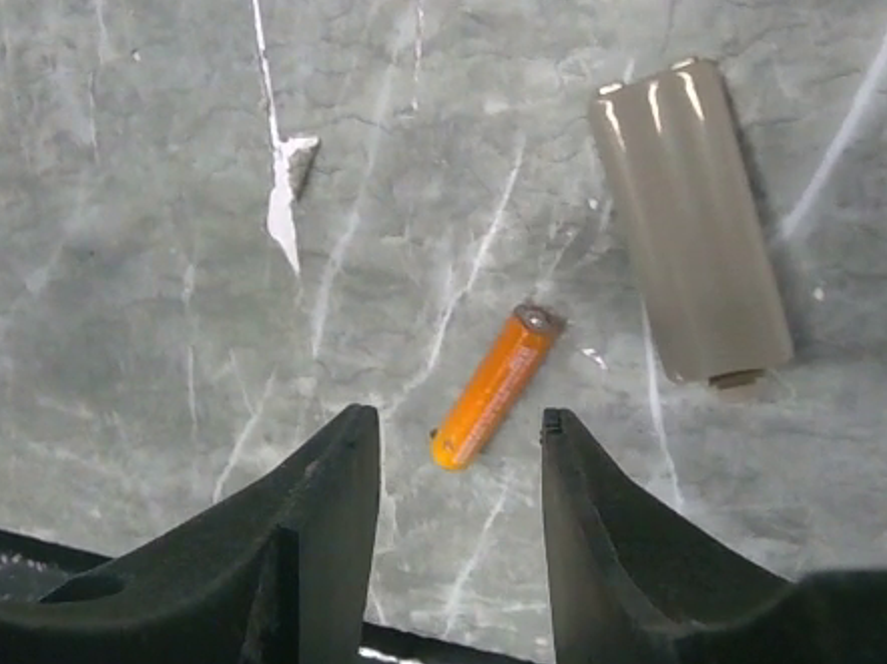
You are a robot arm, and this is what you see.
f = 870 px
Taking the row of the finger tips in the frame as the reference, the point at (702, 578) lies below it.
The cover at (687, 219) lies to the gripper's right.
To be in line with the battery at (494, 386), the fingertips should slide 7 millimetres right.
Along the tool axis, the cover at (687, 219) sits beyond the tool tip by 31 millimetres.
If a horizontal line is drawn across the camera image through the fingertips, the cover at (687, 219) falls above it.
